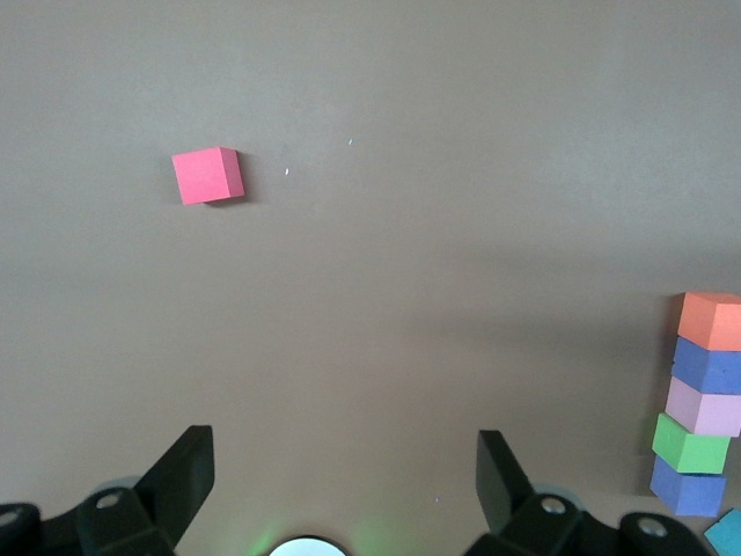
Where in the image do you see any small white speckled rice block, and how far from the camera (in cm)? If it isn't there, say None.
None
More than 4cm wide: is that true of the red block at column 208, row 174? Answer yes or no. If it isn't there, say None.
Yes.
